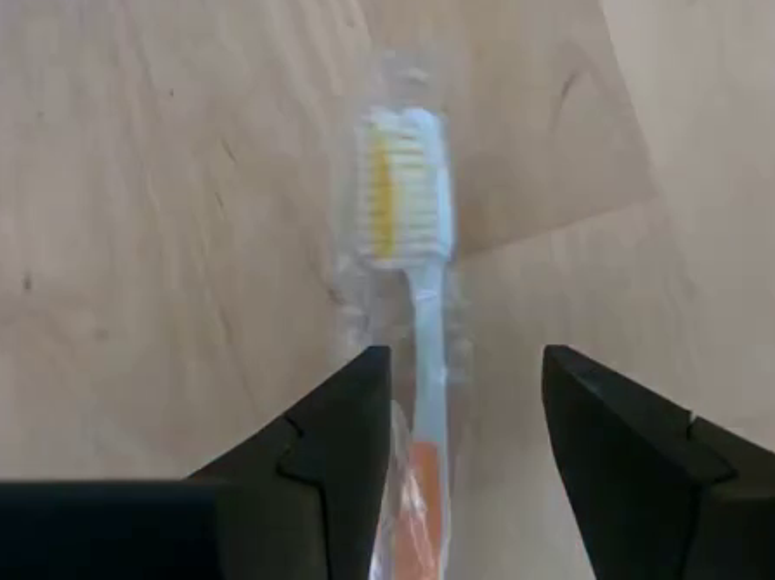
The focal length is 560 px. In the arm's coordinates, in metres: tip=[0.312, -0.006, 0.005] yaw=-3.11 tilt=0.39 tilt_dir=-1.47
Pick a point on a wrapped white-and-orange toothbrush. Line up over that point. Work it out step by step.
Wrapped white-and-orange toothbrush: pixel (413, 269)
Where the gripper would land: (462, 359)
Offset right in the picture ≈ -0.010 m
Offset up in the picture ≈ 0.019 m
Picture right, in the arm's axes = (cos(yaw), sin(yaw)) = (cos(-3.11), sin(-3.11)) = (-1.000, -0.032)
Picture up, in the arm's axes = (-sin(yaw), cos(yaw)) = (0.032, -1.000)
Move = offset right · picture right + offset up · picture up = -0.010 · (-1.000, -0.032) + 0.019 · (0.032, -1.000) = (0.011, -0.019) m
New position = tip + move = (0.312, -0.006) + (0.011, -0.019) = (0.323, -0.025) m
Distance to move = √(0.011² + (-0.019)²) = 0.022 m
Lined up already (within 0.02 m)? 0.022 ≥ 0.02, so no
